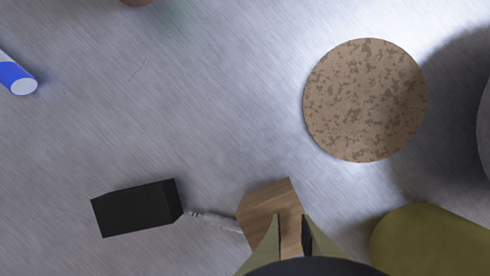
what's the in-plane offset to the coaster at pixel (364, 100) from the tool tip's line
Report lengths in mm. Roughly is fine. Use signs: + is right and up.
+59, +80

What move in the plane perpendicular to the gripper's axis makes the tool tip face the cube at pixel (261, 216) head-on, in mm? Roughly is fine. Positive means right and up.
-17, +2

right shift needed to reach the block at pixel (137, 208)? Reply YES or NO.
NO

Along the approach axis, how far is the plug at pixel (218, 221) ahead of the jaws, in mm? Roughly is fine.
45

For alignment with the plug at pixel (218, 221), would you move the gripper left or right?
left

